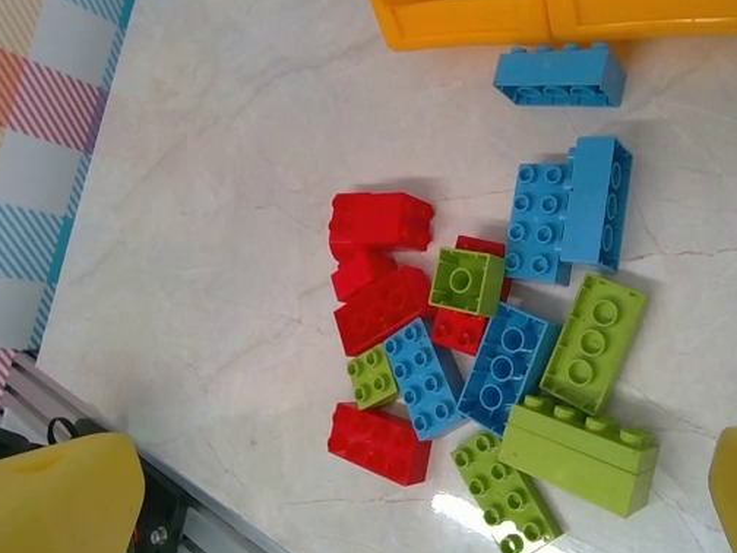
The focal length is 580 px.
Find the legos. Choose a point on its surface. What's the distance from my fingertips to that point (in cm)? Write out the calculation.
Where the fingertips would meet: pixel (423, 460), depth: about 9.3 cm
Legos: pixel (506, 366), depth: about 30.8 cm
Forward = object depth - fingertip depth = 30.8 - 9.3 = 21.5 cm
Right of the fingertips: about 4.8 cm
Down from the fingertips: about 3.1 cm
Distance = sqrt(forward^2 + right^2 + down^2) = sqrt(21.5^2 + 4.8^2 + 3.1^2) = 22.2 cm
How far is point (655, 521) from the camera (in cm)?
26.3
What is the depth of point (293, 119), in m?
0.476
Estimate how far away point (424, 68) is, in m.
0.400
